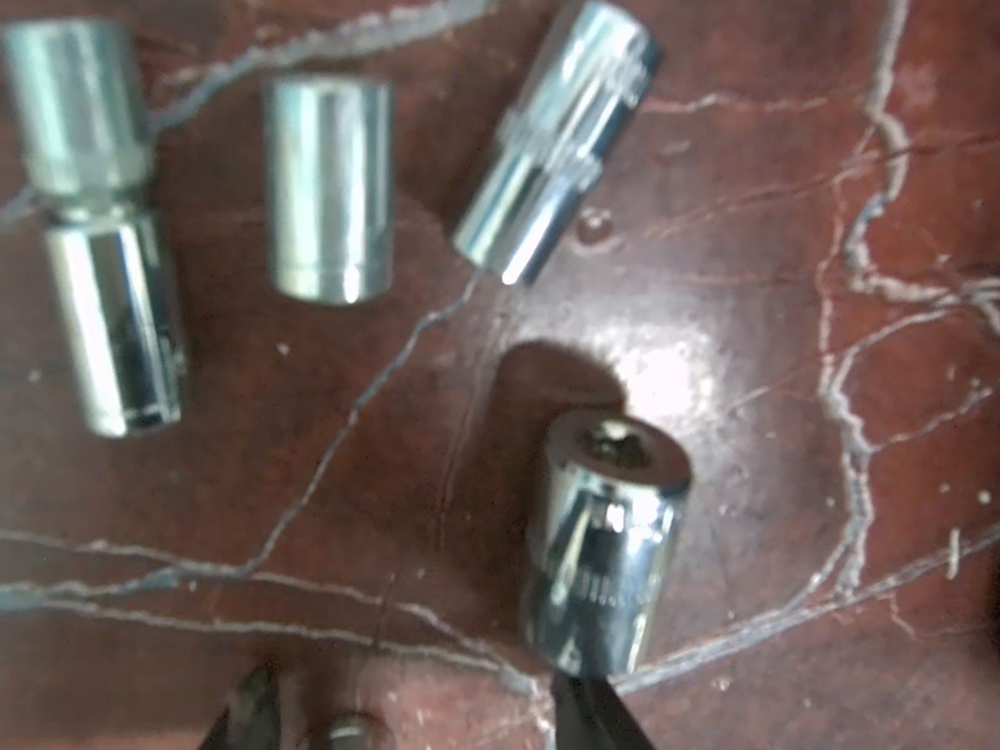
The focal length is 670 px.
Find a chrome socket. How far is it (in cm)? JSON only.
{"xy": [596, 59], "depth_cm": 6.2}
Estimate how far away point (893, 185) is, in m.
0.082
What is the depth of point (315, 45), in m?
0.068
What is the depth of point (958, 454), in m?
0.099
